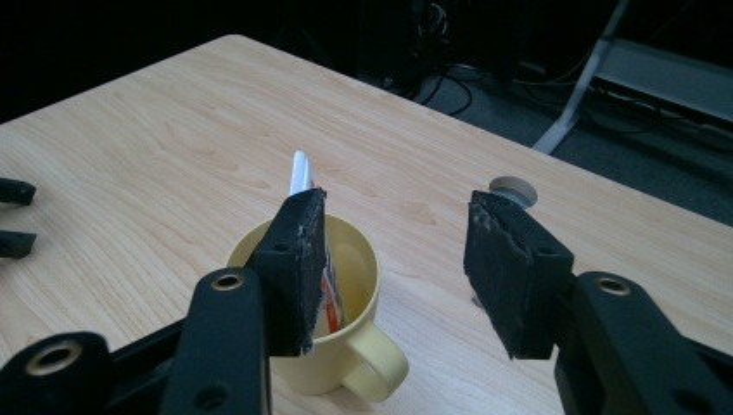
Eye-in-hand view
Prompt: So which is further, the packet @ (298, 173) or the point at (439, 341)?
[A] the packet @ (298, 173) [B] the point at (439, 341)
Response: [B]

Prompt: Distance of the packet @ (298, 173) relative to the point at (101, 298)?
[A] 9.6 inches [B] 6.0 inches [C] 15.4 inches
Response: [A]

Prompt: The point at (254, 75) or the point at (101, 298): which one is nearer the camera?
[A] the point at (101, 298) [B] the point at (254, 75)
Response: [A]

Prompt: How far from the camera would you say the point at (279, 234) is?
[A] 4.4 inches [B] 6.2 inches [C] 8.8 inches [D] 3.1 inches
Response: [D]

